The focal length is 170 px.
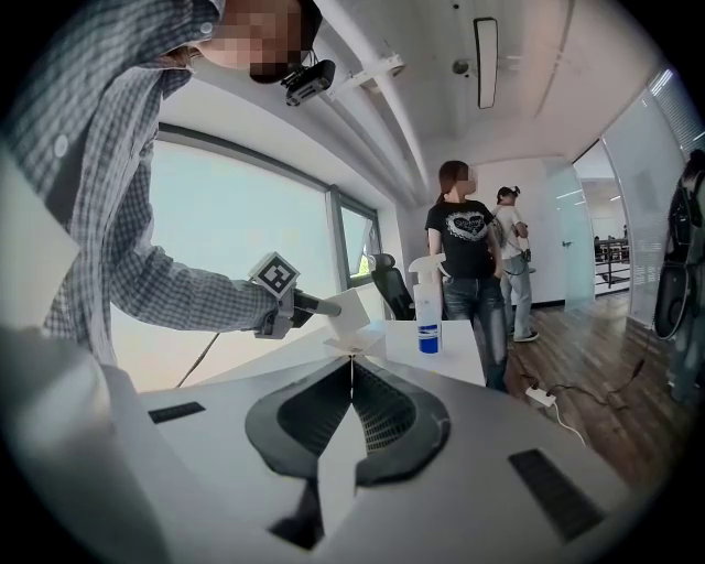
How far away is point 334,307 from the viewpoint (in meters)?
0.355

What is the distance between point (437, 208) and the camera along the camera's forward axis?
916mm

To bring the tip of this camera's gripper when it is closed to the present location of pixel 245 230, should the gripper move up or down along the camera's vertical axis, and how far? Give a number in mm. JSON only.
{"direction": "up", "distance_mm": 323}

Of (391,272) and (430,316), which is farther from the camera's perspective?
(391,272)

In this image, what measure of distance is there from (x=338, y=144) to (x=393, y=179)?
0.990 meters

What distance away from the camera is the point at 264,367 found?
0.417 m

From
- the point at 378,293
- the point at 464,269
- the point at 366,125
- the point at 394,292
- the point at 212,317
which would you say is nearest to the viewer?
the point at 212,317

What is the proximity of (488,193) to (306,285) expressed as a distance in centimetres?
311.0

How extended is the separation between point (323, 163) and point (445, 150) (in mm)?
2795

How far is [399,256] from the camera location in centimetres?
207.6

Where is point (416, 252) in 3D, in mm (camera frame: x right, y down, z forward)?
(1129, -457, 2880)

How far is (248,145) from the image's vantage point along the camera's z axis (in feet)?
2.331

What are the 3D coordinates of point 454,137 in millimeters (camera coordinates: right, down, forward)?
(1847, -2605, 2247)

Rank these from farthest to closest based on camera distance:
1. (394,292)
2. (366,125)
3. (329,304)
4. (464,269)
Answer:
1. (394,292)
2. (366,125)
3. (464,269)
4. (329,304)

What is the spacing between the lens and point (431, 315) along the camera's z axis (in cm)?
36.9

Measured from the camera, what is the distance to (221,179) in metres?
0.702

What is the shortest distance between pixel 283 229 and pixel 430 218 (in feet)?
3.122

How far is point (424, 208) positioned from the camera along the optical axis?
275.2 centimetres

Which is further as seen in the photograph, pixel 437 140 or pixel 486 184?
pixel 437 140

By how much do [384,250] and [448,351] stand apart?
188.7 cm

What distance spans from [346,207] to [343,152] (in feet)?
2.074

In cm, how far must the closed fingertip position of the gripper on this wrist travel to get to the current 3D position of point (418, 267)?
33.1

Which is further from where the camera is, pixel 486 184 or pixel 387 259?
pixel 486 184

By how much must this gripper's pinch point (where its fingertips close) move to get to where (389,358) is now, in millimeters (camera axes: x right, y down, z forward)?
(99, 157, 299)

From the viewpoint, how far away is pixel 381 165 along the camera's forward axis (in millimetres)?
1506

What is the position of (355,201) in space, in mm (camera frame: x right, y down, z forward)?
(11, -853, 1746)

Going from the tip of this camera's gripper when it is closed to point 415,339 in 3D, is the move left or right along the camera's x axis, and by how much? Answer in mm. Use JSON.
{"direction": "right", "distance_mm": 202}
